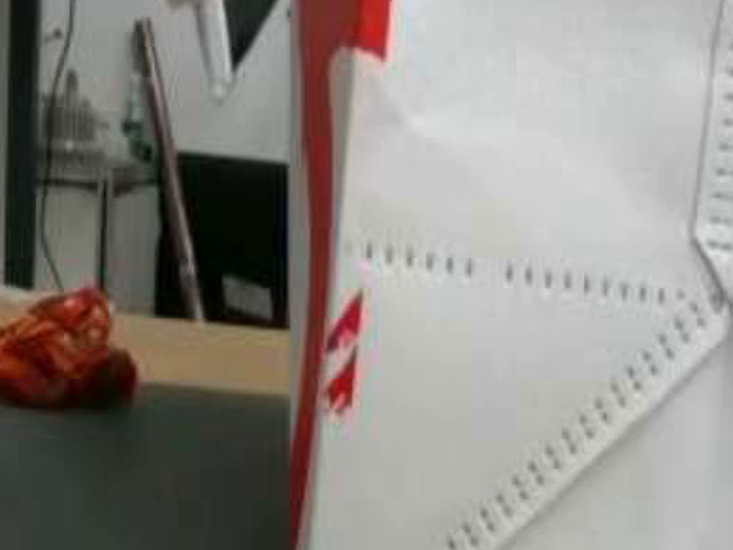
Guess how far pixel 228,549 is from the lens. I need it in millimeters. Digits only. Answer: 343
Guess how far pixel 694,27 is from the lens. I need it in millimeters. Digits only. Answer: 231
Guess how far pixel 366,296 is from the lens. I need it in millimeters. Digits only. Answer: 224
Guess how far pixel 219,485 is from the lens. I need it in millimeters. Digits only. Answer: 408
